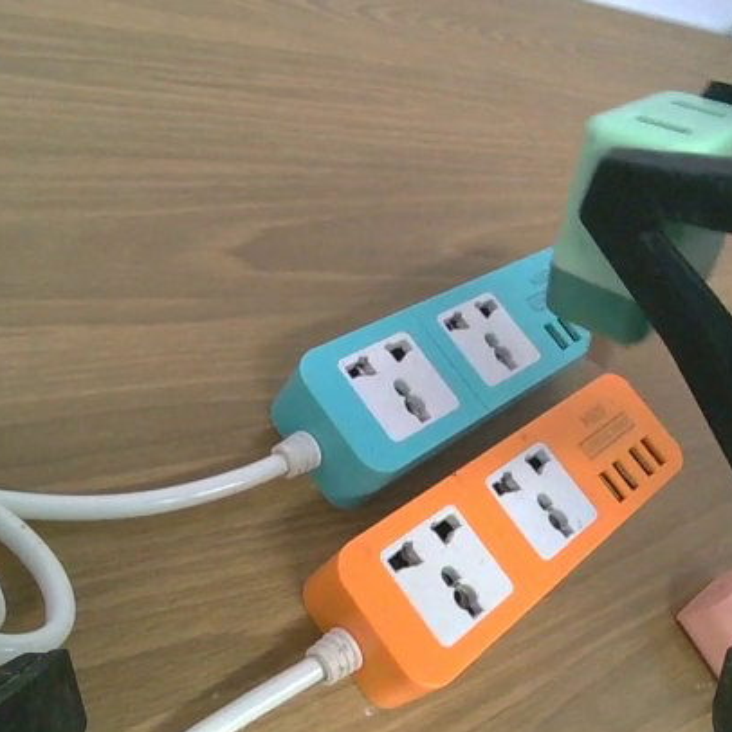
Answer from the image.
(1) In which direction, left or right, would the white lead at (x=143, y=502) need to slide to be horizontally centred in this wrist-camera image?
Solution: right
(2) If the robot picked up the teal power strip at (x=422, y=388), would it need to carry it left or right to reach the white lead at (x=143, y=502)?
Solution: left
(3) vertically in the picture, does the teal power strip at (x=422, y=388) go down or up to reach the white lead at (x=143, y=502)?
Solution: down
